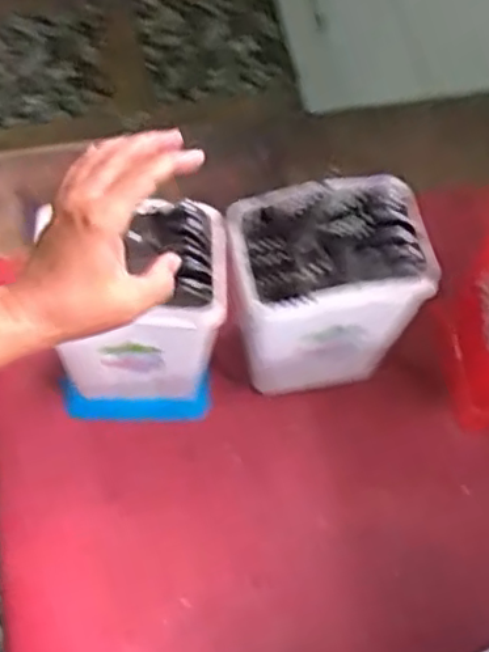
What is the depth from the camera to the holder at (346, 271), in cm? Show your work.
Edge pixels: (329, 178), (329, 387)
Actual span across the line of sight ~ 15.4 cm
Apparent span = 387 - 178 = 209 px
Focal length ~ 800 px
Depth = focal length * actual span / apparent span = 800 * 15.4 / 209 = 58.9 cm
